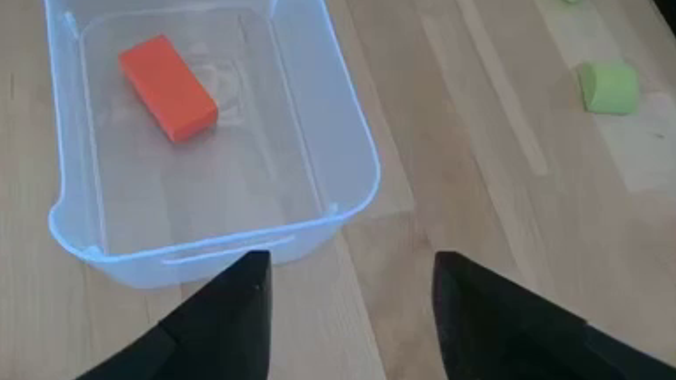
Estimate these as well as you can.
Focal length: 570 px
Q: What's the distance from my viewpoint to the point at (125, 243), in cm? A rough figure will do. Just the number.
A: 30
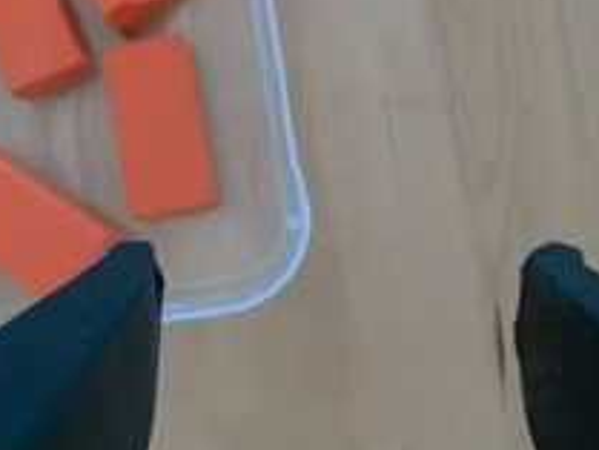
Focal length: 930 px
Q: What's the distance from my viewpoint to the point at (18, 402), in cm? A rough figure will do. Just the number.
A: 7
